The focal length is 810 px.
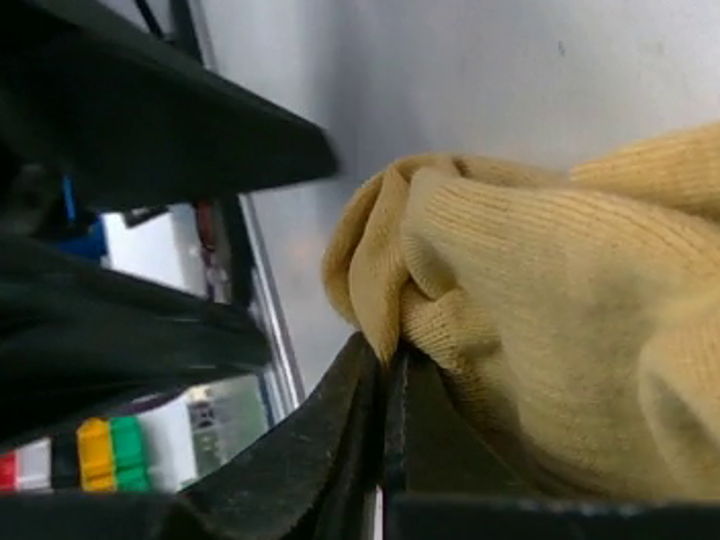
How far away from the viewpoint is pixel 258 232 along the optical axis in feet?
1.241

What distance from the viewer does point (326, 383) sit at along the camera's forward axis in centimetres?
11.5

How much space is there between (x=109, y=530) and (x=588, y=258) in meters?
0.059

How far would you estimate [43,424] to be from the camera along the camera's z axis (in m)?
0.168

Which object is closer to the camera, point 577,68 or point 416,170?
point 577,68

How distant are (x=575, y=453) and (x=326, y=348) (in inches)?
7.17

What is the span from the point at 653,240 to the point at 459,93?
0.067 meters

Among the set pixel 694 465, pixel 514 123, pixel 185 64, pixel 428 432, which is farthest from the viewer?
pixel 185 64

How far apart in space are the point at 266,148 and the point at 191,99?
2.1 cm

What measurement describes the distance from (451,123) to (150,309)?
0.209 ft

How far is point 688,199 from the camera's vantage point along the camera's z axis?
0.074 m

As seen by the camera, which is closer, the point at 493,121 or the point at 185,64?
the point at 493,121

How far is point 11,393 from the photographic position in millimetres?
172

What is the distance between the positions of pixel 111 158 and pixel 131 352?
0.070 meters

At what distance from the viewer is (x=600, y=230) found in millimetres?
79

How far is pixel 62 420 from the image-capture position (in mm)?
167

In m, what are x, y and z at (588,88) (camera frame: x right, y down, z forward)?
(0.028, -0.022, 0.096)

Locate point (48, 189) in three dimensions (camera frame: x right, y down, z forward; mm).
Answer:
(-86, -22, 228)

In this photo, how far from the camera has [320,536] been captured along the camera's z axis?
0.190 ft

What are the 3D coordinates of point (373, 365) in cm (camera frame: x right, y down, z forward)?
(0.2, 1.5, 12.4)

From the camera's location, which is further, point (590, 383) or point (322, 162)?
point (322, 162)

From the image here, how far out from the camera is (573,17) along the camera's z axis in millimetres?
97

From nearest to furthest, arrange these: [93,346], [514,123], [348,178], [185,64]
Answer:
[514,123] < [93,346] < [185,64] < [348,178]
